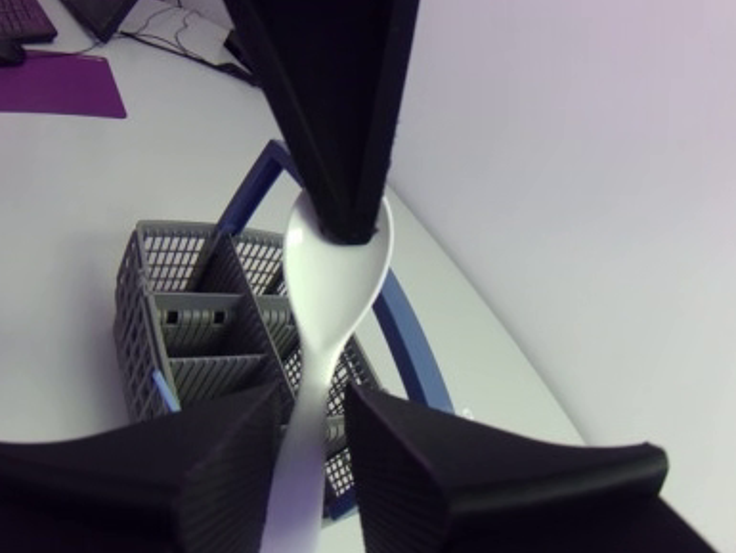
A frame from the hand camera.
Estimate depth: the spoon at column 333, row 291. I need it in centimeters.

10.5 cm.

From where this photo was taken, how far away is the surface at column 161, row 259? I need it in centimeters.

30.9 cm.

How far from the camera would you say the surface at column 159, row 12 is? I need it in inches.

39.8 in.

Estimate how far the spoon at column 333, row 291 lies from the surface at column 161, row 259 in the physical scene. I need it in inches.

10.0 in.

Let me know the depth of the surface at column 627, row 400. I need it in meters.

0.640 m.

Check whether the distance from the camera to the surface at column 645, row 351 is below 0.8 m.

Yes.

